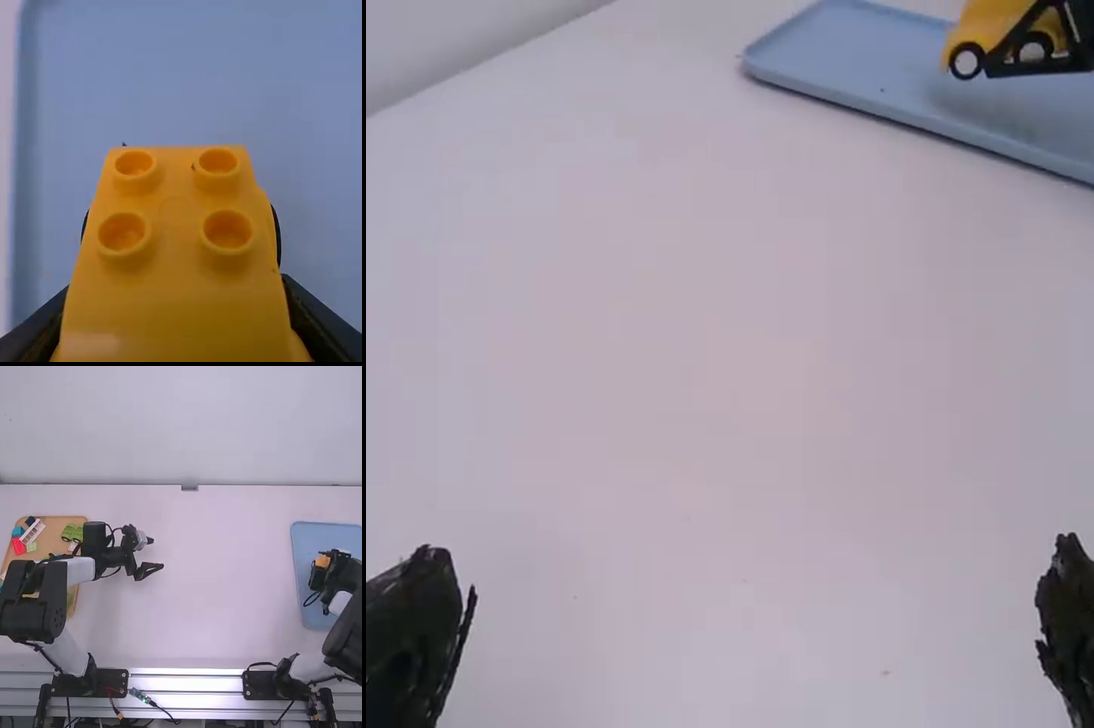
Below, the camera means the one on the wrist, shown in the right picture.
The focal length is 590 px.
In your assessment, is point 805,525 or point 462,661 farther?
point 805,525

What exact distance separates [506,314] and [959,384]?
0.721 ft

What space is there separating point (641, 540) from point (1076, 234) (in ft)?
1.162

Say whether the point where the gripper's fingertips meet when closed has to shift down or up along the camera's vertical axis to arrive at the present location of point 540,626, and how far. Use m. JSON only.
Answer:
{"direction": "down", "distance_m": 0.049}

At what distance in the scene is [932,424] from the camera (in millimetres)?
264

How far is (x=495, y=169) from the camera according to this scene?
371 mm

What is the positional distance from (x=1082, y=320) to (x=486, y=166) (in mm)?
368

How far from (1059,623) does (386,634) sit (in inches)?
3.77

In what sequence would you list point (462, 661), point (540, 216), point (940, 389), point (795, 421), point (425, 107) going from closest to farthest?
point (462, 661) < point (795, 421) < point (940, 389) < point (540, 216) < point (425, 107)

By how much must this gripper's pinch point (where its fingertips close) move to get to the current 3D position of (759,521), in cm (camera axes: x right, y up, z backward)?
(0.9, -2.4, -12.8)

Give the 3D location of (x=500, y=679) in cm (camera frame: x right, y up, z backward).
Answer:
(-6.9, -9.6, -17.8)

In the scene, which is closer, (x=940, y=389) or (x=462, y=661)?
(x=462, y=661)

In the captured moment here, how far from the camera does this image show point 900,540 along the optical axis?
0.731 ft

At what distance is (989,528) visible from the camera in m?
0.231

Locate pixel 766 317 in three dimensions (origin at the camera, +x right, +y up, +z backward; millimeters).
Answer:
(19, 23, -300)

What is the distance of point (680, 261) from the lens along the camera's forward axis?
325 millimetres

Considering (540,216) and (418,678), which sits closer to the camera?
(418,678)

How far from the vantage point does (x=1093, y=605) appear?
0.261ft

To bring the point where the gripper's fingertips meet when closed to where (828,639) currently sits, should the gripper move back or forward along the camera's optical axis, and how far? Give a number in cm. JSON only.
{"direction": "forward", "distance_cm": 10.1}

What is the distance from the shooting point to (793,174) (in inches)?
15.82

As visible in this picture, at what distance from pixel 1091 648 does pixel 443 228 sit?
0.340 metres

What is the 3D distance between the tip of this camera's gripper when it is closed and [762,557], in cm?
12.4

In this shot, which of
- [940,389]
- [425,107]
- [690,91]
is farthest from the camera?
[690,91]

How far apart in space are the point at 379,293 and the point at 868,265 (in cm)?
25.5

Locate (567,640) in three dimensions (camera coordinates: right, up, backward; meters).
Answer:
(-0.052, -0.088, -0.187)

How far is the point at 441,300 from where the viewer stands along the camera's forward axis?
286 millimetres

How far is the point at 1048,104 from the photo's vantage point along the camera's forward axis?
0.541 meters
